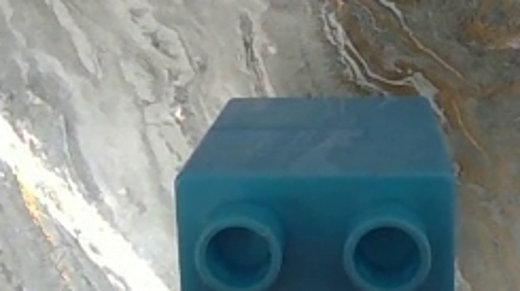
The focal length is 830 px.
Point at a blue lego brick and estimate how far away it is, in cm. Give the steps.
Pixel: (317, 204)
Edge pixels: (177, 206), (455, 202)
Size in the image = √((455 - 177)² + (206 - 202)²) = 278 px
Physical size ≈ 3.1 cm
Distance from the camera = focal length × physical size / size in the image = 830 × 3.1 / 278 = 9.3 cm
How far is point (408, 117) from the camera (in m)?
0.115
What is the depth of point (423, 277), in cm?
8.8
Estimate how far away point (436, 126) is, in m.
0.111
